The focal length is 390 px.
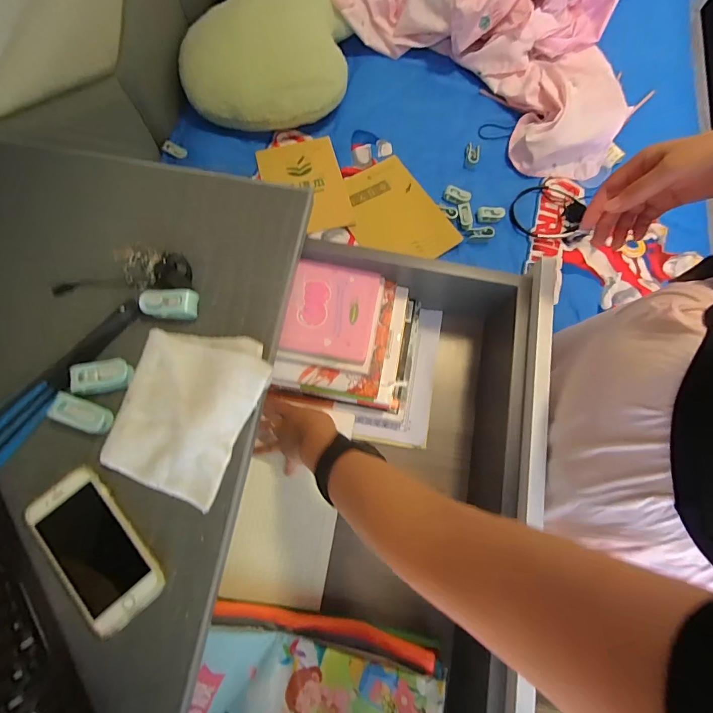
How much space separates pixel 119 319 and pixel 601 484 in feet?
1.60

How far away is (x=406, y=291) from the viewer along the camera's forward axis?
0.55 metres

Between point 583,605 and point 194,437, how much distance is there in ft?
1.07

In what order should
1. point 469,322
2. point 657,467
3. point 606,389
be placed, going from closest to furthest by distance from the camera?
point 657,467, point 606,389, point 469,322

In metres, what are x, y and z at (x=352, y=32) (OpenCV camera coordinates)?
(-0.010, -0.733, 0.881)

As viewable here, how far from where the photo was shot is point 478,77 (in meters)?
0.92

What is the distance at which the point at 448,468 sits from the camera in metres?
0.56

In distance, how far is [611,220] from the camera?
0.40m

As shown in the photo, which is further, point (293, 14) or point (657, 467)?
point (293, 14)

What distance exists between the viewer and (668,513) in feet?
0.96

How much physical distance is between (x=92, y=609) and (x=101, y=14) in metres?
0.88

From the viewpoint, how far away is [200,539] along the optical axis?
0.36 m

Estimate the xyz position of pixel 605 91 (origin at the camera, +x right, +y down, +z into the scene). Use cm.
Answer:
(55.7, -59.2, 86.9)

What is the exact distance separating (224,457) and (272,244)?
0.24 metres

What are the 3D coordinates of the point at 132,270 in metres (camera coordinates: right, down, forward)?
(-0.249, -0.095, 0.432)

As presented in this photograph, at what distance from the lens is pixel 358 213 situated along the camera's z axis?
80.6cm

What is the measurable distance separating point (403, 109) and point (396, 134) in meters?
0.08

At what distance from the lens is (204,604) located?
353 millimetres

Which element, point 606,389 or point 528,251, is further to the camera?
point 528,251

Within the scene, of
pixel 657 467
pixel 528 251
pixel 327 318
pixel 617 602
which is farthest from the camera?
pixel 528 251

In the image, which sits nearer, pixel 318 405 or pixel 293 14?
pixel 318 405

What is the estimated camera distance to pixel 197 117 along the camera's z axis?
0.83 metres

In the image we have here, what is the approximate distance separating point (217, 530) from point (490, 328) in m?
0.47
